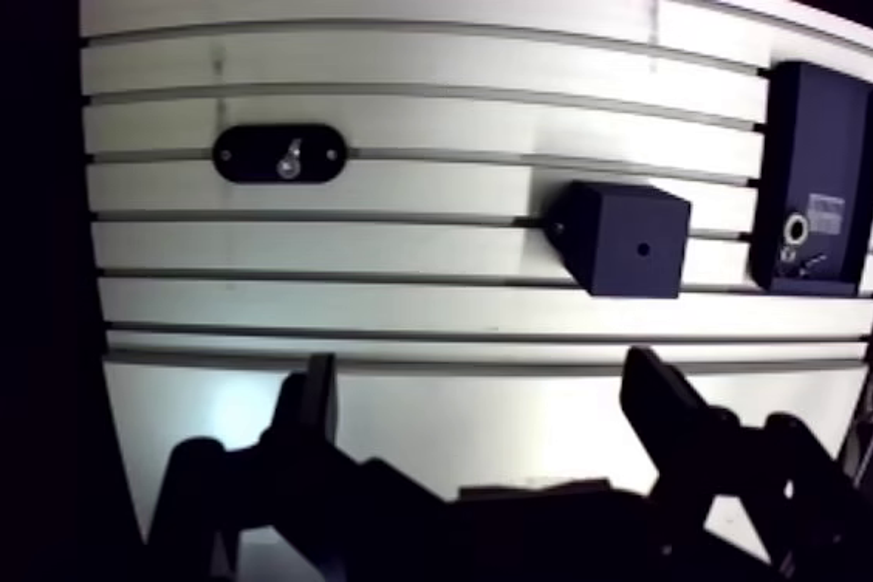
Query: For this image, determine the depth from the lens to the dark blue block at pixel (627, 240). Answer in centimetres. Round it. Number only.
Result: 40
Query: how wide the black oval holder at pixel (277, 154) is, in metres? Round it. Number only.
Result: 0.05
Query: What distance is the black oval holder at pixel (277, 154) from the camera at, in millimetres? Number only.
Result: 436
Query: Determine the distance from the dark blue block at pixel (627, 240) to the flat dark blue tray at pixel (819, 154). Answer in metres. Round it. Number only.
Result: 0.25
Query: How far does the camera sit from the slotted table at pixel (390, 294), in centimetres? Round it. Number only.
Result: 49
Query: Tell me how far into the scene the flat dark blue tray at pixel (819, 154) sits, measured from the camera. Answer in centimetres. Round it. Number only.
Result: 43
